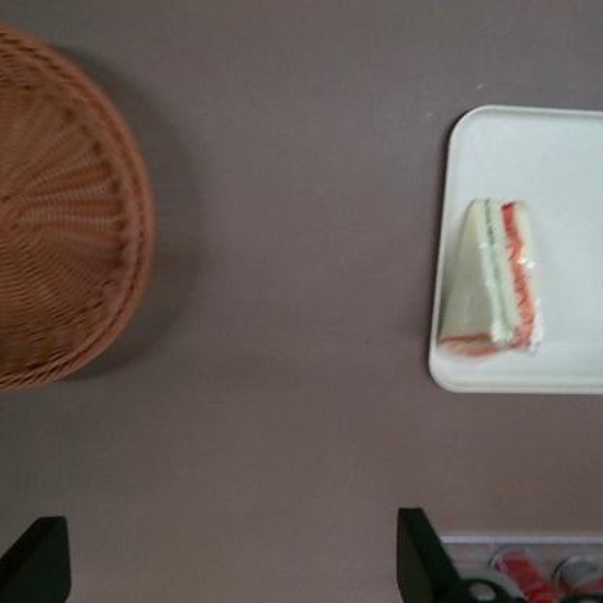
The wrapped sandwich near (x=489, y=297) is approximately 7.8 centimetres in width.
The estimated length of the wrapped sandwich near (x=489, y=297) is 14.0 centimetres.
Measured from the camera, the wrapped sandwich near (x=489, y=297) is 47.5 centimetres away.
